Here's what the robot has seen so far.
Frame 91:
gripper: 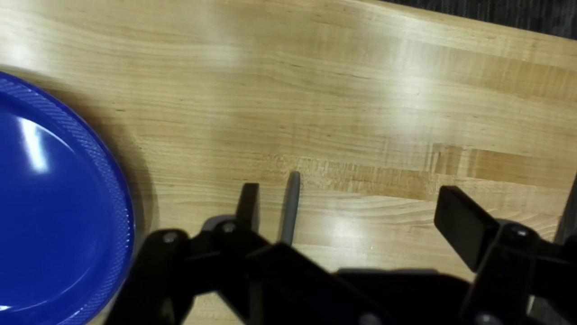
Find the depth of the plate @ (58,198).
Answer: 26.1 centimeters, roughly.
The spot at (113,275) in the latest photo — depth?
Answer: About 25.8 centimeters from the camera.
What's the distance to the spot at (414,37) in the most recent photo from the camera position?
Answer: I'd estimate 26.5 centimeters.
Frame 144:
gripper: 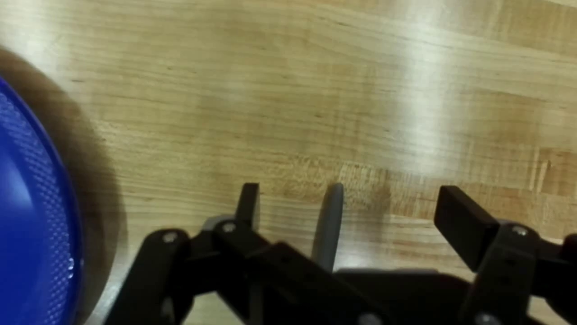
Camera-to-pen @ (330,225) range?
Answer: About 18.6 centimeters from the camera.
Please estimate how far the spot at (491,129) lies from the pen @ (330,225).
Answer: Straight line: 10.7 centimeters.
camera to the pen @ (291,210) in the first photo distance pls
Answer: Approximately 28.2 centimeters.
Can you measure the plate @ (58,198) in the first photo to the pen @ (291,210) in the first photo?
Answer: Around 18.6 centimeters, point to point.
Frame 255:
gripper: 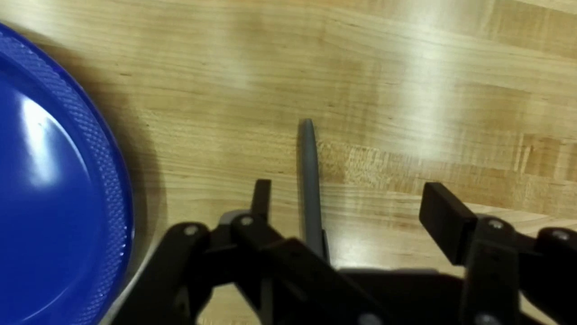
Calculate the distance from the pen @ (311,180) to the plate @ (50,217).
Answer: I get 16.4 centimeters.
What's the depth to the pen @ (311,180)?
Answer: 20.8 centimeters, roughly.
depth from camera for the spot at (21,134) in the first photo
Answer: Somewhere near 24.7 centimeters.
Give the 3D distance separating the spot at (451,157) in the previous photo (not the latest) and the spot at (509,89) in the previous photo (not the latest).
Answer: Estimated: 5.0 centimeters.
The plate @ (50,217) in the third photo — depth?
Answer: Roughly 20.5 centimeters from the viewpoint.
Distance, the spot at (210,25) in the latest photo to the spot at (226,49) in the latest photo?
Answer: It's about 1.6 centimeters.
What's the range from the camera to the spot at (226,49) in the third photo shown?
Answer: Its depth is about 19.8 centimeters.
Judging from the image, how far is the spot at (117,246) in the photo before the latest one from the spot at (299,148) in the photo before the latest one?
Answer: Somewhere around 11.3 centimeters.
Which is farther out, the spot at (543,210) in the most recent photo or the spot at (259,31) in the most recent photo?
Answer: The spot at (543,210) in the most recent photo is the more distant one.
